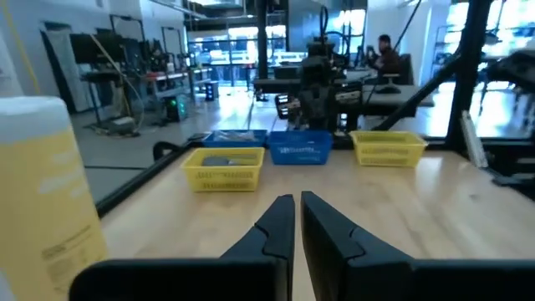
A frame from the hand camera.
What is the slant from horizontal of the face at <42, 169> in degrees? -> Roughly 84°.
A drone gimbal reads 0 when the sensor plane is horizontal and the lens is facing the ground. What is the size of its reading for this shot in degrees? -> Roughly 70°.
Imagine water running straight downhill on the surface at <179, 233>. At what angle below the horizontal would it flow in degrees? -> Roughly 0°.
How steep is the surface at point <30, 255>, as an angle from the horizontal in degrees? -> Roughly 89°.
